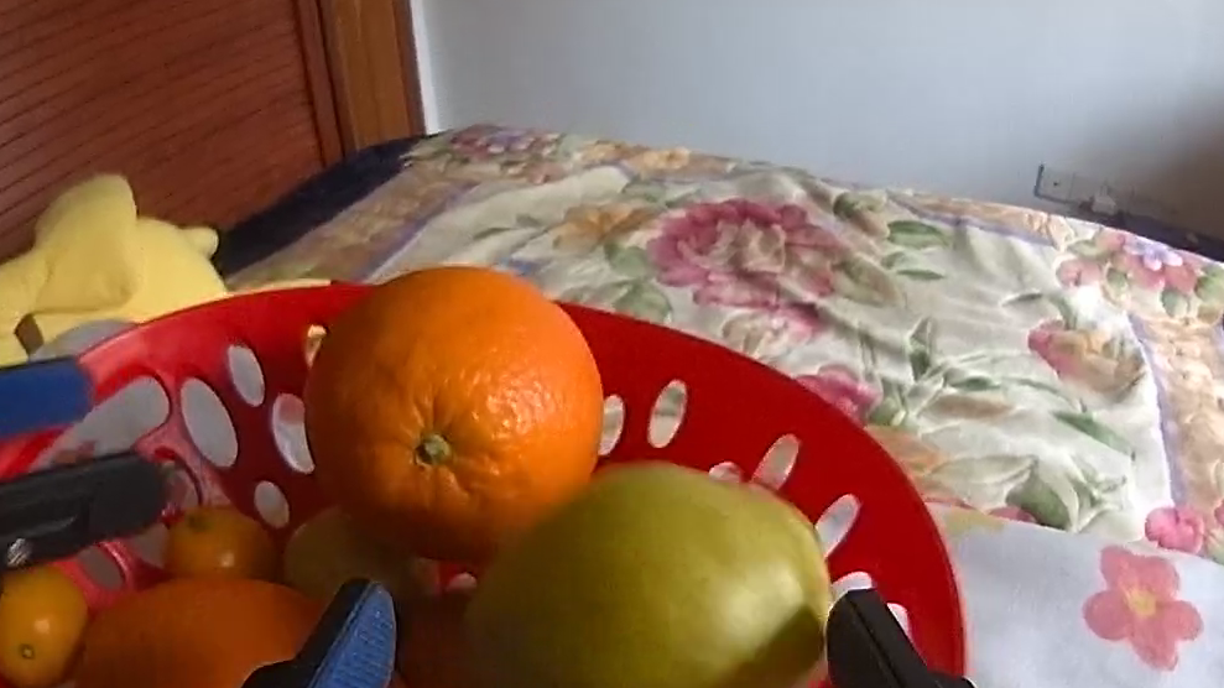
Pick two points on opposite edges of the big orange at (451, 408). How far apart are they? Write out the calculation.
Real size ~ 7.3 cm
Edges: (331, 495), (572, 321)
Size in pixels = sqrt((572 - 331)**2 + (495 - 321)**2) = 297 px
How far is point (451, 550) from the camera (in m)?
0.174
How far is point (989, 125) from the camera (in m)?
1.624
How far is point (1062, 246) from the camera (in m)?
0.961
